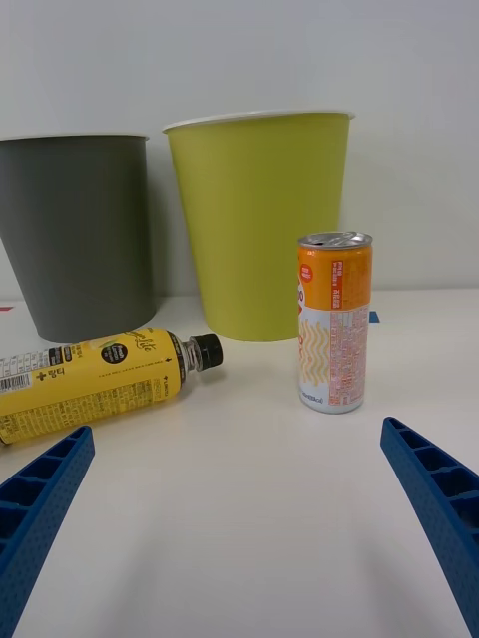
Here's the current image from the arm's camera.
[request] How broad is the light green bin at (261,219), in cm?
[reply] 16.9 centimeters
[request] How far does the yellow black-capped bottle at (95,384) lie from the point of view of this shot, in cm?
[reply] 29.5 centimeters
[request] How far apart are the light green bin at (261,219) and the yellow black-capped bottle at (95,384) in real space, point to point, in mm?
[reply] 222 millimeters
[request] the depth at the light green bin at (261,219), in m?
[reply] 0.393 meters
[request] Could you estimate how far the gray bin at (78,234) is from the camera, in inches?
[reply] 17.0 inches
